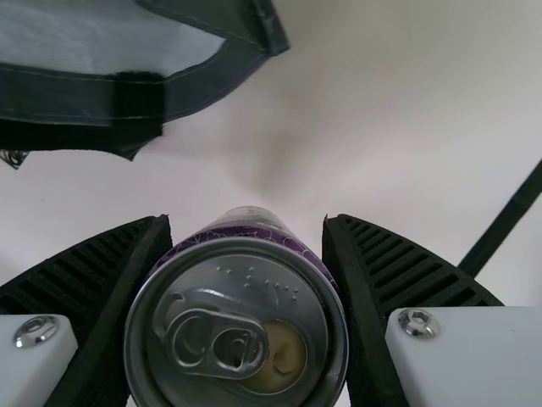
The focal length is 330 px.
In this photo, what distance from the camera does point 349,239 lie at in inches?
4.01

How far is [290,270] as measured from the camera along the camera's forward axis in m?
0.083

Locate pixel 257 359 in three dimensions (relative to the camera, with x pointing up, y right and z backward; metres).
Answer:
(-0.035, -0.003, -0.074)

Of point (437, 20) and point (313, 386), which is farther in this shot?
point (437, 20)

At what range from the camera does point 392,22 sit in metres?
0.296

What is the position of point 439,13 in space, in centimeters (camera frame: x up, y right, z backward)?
(16.9, 15.1, -29.4)

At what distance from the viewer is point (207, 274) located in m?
0.082

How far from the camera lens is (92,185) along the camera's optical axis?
1.008 feet

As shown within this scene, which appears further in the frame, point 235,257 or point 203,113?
point 203,113

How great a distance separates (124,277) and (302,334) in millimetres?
47

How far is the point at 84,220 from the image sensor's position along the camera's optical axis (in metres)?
0.309

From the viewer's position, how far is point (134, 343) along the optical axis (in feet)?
0.254

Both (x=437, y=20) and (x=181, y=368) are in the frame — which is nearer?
(x=181, y=368)

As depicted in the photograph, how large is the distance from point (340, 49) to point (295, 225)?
163 millimetres

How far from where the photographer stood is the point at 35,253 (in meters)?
0.311

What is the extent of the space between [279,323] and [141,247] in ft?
0.151

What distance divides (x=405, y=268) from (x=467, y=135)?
10.53 inches
